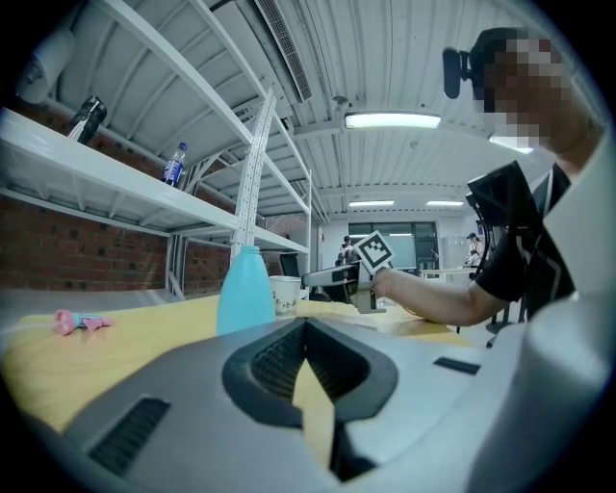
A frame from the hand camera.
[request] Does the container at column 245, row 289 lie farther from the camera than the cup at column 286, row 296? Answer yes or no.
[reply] No
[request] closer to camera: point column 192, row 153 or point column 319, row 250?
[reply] Point column 192, row 153
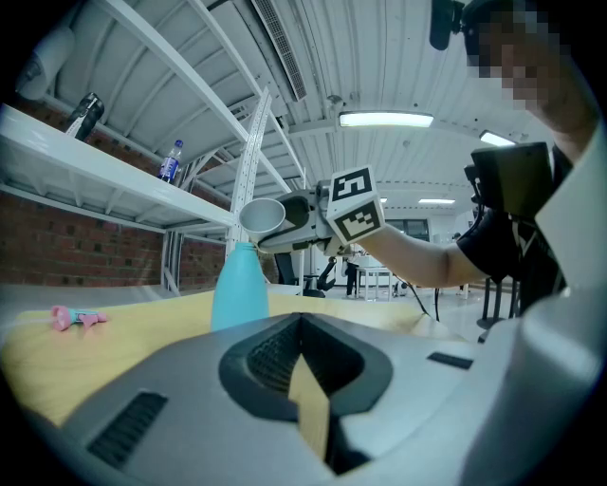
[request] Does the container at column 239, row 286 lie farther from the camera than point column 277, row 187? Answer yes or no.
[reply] No
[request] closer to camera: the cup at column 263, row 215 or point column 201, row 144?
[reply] The cup at column 263, row 215
